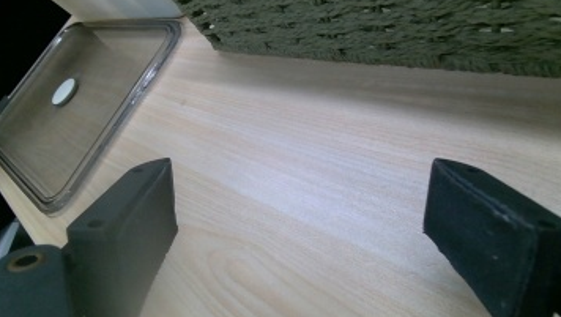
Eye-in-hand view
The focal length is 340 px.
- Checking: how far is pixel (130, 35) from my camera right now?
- 36.2 cm from the camera.
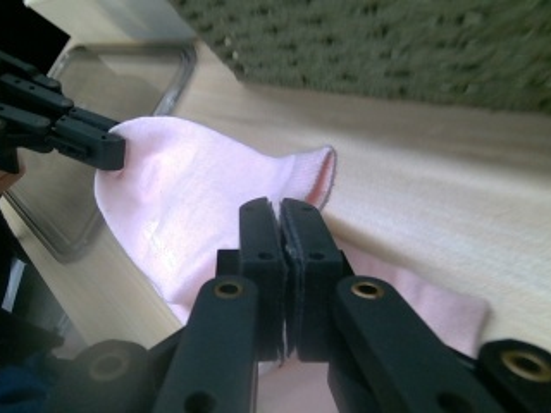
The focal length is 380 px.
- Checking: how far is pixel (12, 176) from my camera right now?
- 23.6 cm from the camera.
